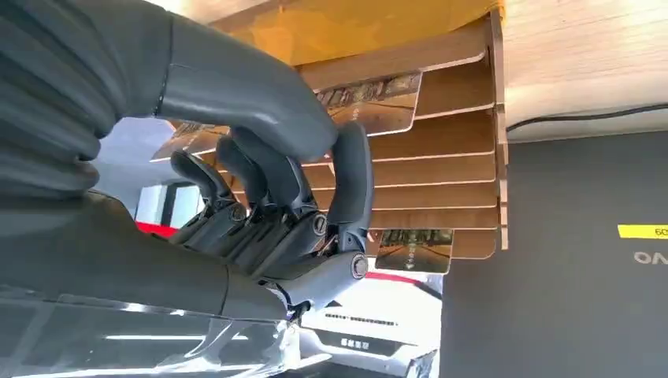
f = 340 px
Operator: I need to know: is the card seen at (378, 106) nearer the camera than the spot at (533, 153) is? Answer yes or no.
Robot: yes
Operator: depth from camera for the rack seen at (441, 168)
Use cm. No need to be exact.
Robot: about 20 centimetres
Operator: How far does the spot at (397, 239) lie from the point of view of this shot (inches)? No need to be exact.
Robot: about 10 inches
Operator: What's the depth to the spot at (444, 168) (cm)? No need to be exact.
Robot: about 20 centimetres
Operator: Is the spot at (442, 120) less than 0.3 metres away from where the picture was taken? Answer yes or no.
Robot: yes
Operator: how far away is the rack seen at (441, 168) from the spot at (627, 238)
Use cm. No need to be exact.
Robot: about 19 centimetres
